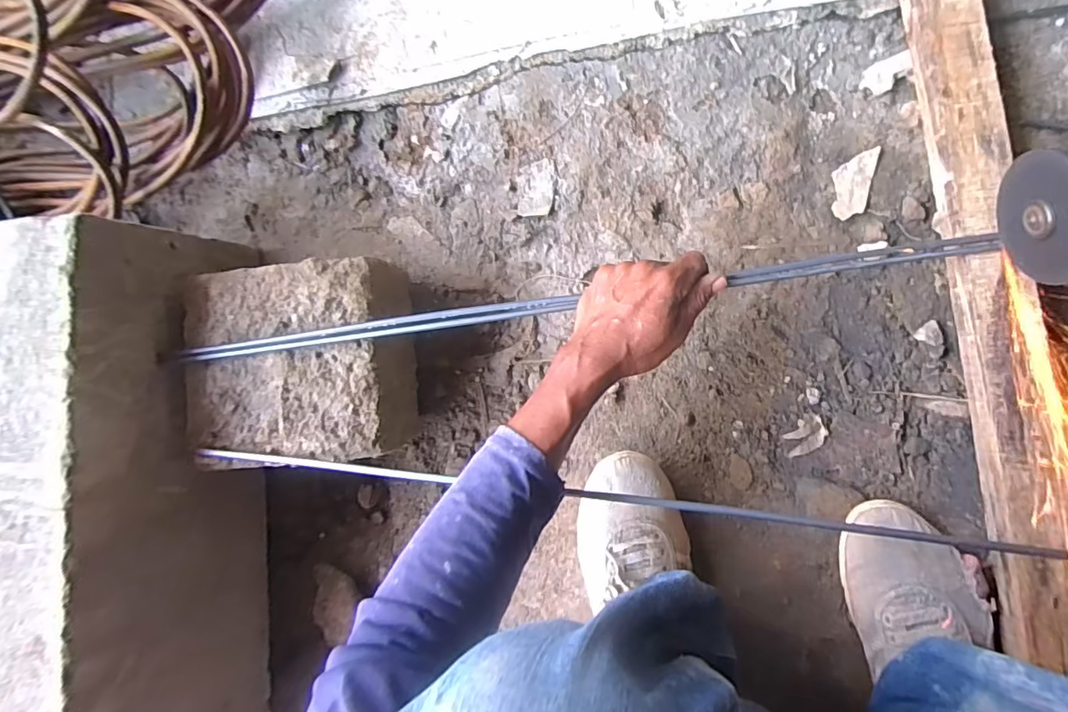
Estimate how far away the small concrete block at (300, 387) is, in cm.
55.7
